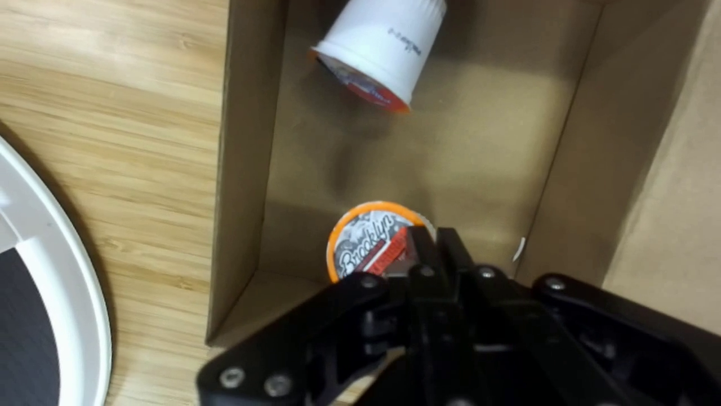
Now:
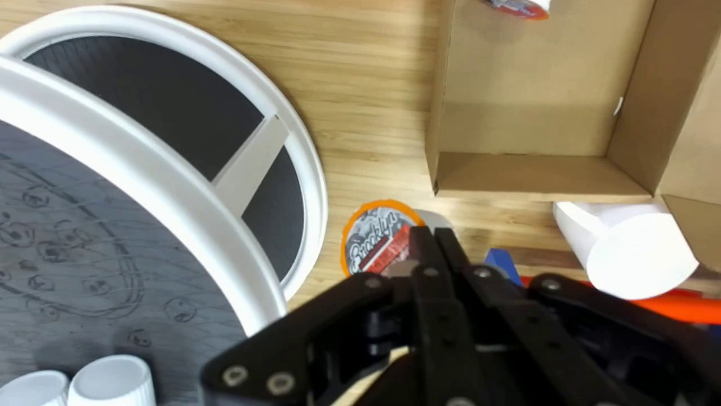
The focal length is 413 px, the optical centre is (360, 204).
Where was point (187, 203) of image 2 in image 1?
out of view
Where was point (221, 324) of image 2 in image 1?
out of view
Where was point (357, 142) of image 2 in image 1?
[162, 261]
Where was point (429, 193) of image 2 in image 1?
hidden
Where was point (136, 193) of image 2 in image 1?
out of view
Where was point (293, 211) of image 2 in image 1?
[49, 352]
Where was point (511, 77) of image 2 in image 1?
[376, 198]
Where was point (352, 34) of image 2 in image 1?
[152, 112]
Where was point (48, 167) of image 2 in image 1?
out of view
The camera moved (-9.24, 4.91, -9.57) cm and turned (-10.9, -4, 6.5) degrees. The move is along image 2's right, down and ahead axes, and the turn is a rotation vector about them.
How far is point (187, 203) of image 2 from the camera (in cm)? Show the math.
Same point in image 1: out of view, so can't triangulate
Depth ≈ 17.1 cm
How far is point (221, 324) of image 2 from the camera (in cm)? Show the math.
Same point in image 1: out of view, so can't triangulate
Depth ≈ 21.0 cm
